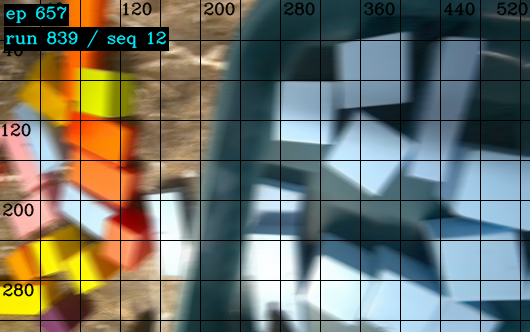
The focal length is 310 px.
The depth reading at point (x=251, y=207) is 0.21 m.
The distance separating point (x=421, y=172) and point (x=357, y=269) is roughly 0.06 m.
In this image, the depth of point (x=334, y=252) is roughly 0.19 m.
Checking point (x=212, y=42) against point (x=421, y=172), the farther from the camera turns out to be point (x=212, y=42).
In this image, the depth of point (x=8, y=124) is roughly 0.24 m.
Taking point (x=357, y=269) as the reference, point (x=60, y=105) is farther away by 0.04 m.
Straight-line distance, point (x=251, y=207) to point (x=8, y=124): 0.23 m.
